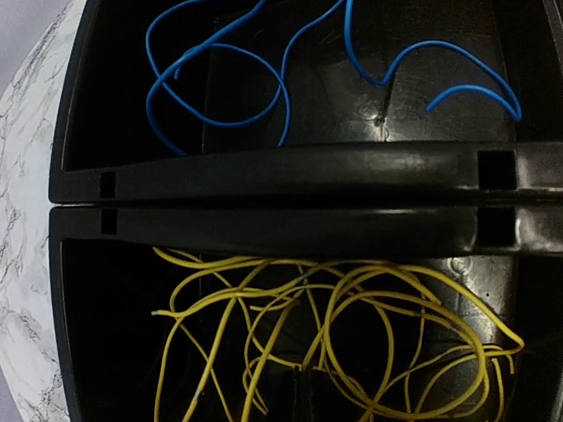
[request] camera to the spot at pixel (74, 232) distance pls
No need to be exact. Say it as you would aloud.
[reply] Nine centimetres
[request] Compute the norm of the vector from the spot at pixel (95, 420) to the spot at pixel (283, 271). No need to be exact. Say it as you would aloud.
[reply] Ten centimetres
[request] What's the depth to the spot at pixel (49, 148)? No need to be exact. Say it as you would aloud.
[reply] Twenty-three centimetres
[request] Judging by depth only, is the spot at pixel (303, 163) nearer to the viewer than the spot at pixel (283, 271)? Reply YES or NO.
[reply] YES
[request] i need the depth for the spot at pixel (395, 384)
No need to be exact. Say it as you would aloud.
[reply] Twelve centimetres
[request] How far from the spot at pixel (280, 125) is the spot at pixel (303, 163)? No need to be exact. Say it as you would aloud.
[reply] Nine centimetres
